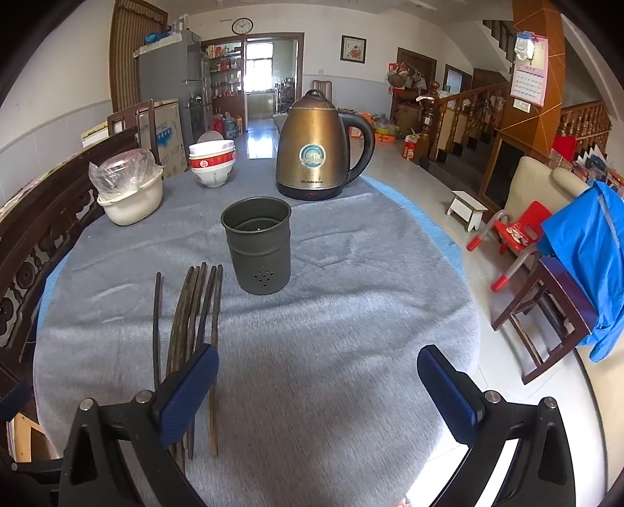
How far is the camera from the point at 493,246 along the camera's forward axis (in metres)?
1.513

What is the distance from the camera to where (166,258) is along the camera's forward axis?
0.351 metres

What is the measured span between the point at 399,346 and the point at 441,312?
8.5cm

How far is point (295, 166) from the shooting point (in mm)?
453

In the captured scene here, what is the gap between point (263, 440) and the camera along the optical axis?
181 millimetres

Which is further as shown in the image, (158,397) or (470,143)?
(470,143)

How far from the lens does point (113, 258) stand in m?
0.347

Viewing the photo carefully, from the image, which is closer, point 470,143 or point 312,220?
point 312,220

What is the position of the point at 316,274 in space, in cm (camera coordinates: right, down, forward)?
(0.1, 0.0, 34.0)

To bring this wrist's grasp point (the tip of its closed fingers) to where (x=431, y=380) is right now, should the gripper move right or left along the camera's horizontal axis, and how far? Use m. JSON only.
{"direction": "right", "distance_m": 0.049}

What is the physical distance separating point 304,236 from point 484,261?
4.996 feet

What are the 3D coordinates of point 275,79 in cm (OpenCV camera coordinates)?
(-77.5, -377.8, 346.3)

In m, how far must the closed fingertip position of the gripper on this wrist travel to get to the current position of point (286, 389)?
0.126

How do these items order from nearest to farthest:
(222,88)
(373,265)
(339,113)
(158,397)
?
(158,397), (373,265), (339,113), (222,88)

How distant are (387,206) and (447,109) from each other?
2.919m

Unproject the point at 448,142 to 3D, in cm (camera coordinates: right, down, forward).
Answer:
(175.1, -175.2, 245.9)

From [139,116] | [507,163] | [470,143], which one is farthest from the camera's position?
[470,143]

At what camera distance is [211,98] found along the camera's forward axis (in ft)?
9.525

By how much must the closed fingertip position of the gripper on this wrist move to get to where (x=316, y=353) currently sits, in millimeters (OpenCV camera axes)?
(0, 50, 124)

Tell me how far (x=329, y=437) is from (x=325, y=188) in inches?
17.65

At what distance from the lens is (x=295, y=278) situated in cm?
33.4

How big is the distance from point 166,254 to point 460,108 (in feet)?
11.360

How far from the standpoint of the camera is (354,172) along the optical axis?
52.2 centimetres

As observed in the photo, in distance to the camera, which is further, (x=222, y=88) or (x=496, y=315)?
(x=222, y=88)

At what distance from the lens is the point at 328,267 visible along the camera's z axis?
35.3cm

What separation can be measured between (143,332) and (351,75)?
4956 mm

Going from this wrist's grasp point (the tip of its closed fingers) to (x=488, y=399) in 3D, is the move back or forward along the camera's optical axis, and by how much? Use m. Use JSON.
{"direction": "back", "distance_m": 0.069}
